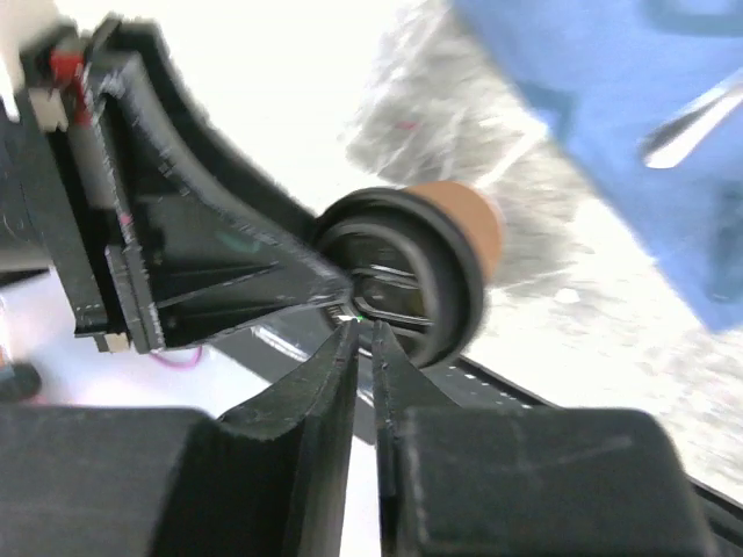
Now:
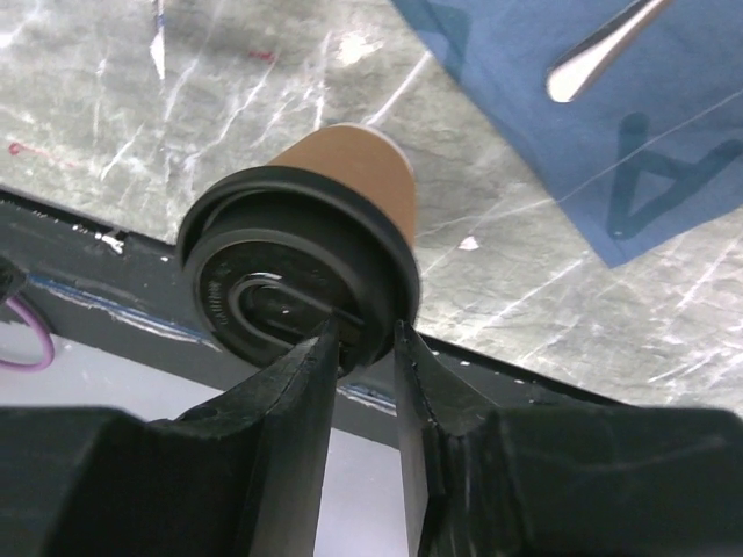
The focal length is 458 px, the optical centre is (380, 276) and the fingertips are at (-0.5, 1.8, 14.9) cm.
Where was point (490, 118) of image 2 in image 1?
[591, 182]
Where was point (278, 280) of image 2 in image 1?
[380, 271]
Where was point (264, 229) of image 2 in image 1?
[375, 226]
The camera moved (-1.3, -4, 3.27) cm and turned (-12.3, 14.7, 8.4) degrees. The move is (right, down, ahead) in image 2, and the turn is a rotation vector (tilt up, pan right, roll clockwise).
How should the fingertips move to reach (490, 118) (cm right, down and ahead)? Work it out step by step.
In image 1: (591, 182)
Lens distortion: small
With the camera's turn undone = (591, 182) rotated by (12.3, -14.7, -8.4) degrees = (449, 63)
Shift in y = 63 - 118 = -55 px
Pixels from centre = 63 - 276 = -213 px
Depth = (focal length * move down - pixels from centre * move ahead) / shift = (458 * (-4) - (-213) * 3.27) / (-55) = (-1832 - (-696.51)) / (-55) = -1135.49 / (-55) = 20.6 cm
Right of the camera = (x - centre x) * depth / focal length = (490 - 380) * 20.6 / 458 = 4.9 cm
Down from the camera = (y - centre y) * depth / focal length = (118 - 276) * 20.6 / 458 = -7.1 cm
From the fingertips = (right, down, depth) - fingertips = (4.9, -7.1, 20.6) - (-0.5, 1.8, 14.9) = (5.4, -8.9, 5.7) cm
Is that point where the fingertips would close? no
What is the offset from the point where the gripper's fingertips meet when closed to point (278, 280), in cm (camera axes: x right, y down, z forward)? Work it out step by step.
In image 1: (380, 271)
Lens distortion: small
With the camera's turn undone = (380, 271) rotated by (12.3, -14.7, -8.4) degrees = (250, 178)
Shift in y = 178 - 280 = -102 px
Pixels from centre = 178 - 276 = -98 px
Depth = (focal length * move down - pixels from centre * move ahead) / shift = (458 * (-4) - (-98) * 3.27) / (-102) = (-1832 - (-320.46)) / (-102) = -1511.54 / (-102) = 14.8 cm
Right of the camera = (x - centre x) * depth / focal length = (278 - 380) * 14.8 / 458 = -3.3 cm
Down from the camera = (y - centre y) * depth / focal length = (280 - 276) * 14.8 / 458 = 0.1 cm
From the fingertips = (right, down, depth) - fingertips = (-3.3, 0.1, 14.8) - (-0.5, 1.8, 14.9) = (-2.8, -1.7, -0.1) cm
Is that point where the fingertips would close? maybe
